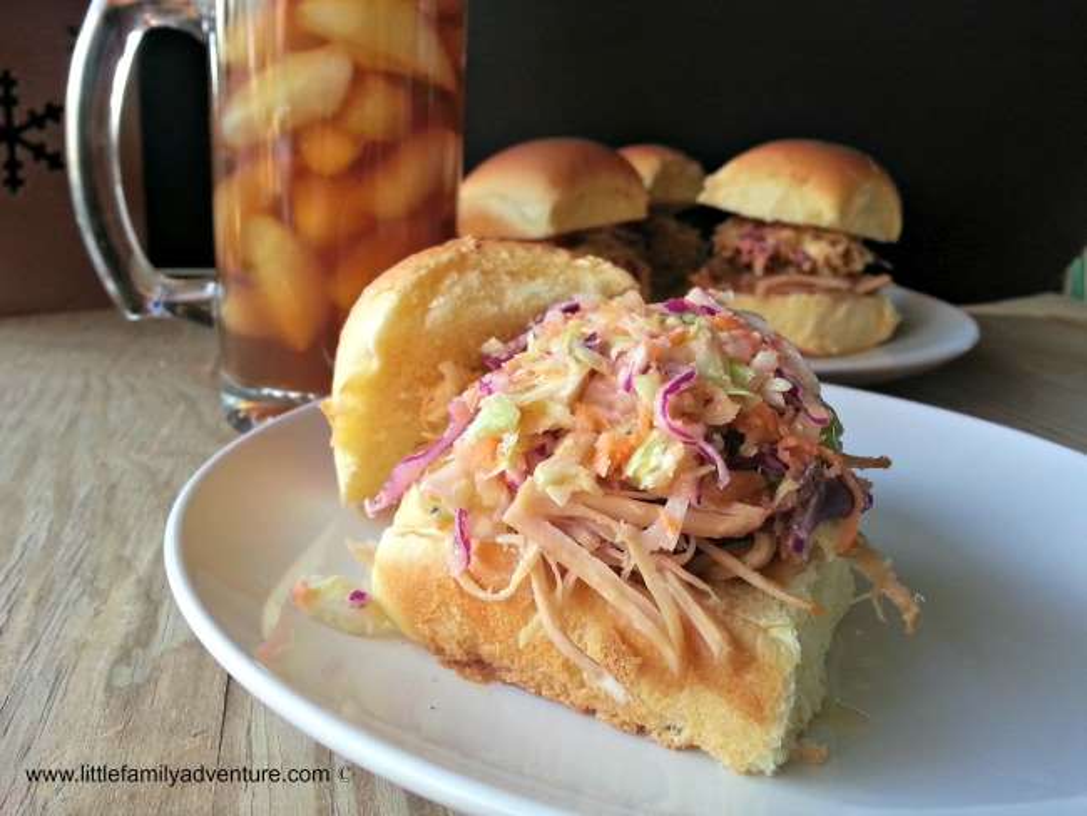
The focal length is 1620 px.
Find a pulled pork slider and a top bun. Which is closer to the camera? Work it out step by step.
Pulled pork slider: pixel (601, 495), depth ≈ 23.2 cm
Top bun: pixel (433, 338), depth ≈ 28.2 cm
Compare the depths: 23.2 < 28.2
Answer: pulled pork slider
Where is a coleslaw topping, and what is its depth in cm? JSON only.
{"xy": [643, 470], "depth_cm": 23.1}
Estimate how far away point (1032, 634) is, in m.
0.252
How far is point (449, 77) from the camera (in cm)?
32.3
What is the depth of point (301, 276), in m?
0.318
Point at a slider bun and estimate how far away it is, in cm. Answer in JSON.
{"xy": [661, 699], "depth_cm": 22.4}
